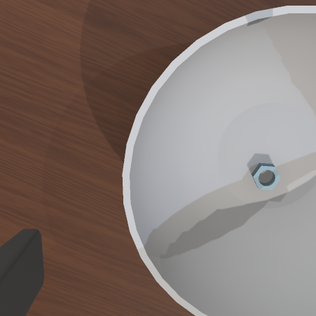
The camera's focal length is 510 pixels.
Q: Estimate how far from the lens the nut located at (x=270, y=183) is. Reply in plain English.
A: Roughly 26.7 centimetres from the viewpoint.
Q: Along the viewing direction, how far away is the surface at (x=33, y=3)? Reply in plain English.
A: The surface at (x=33, y=3) sits about 25.9 centimetres away.
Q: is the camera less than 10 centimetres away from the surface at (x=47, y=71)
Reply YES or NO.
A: NO
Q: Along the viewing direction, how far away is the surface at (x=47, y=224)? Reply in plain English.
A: Roughly 28.5 centimetres.
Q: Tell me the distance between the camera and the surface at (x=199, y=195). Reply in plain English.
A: The depth is 26.9 centimetres.
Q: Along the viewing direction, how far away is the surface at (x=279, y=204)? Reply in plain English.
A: It's 27.4 centimetres away.
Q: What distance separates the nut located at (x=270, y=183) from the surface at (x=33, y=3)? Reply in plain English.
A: 15.2 centimetres or so.
